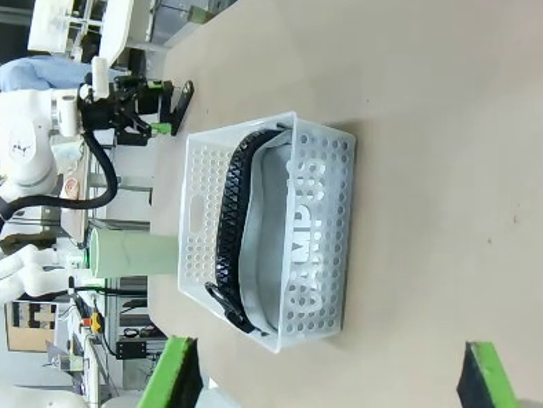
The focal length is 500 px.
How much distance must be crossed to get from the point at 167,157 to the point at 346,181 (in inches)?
23.77

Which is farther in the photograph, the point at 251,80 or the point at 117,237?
the point at 117,237

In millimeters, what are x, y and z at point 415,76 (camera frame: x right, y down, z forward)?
(120, -107, 397)

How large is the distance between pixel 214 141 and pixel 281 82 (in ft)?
0.382

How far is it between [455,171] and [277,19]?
1.214 ft

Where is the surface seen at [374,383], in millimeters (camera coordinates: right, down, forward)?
(90, 161, 421)

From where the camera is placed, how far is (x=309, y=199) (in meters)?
0.443

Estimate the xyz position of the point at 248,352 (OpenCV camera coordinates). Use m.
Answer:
(-0.031, 0.196, 0.641)

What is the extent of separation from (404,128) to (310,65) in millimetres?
178

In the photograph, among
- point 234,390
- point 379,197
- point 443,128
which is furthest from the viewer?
point 234,390

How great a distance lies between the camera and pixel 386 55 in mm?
431

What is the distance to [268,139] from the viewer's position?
447 millimetres

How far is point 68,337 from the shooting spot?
9.312 ft

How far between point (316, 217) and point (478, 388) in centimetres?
33.9

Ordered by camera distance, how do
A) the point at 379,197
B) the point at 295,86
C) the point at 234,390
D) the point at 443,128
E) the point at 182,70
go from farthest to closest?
the point at 182,70, the point at 234,390, the point at 295,86, the point at 379,197, the point at 443,128

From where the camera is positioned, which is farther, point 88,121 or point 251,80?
point 88,121

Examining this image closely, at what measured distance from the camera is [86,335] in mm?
2342

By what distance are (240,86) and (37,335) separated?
105.27 inches

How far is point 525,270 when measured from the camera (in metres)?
0.295

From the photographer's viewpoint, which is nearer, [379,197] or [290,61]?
[379,197]

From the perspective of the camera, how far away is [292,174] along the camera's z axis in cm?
42.8

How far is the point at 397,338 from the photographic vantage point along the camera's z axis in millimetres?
399

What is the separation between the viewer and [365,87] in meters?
0.456
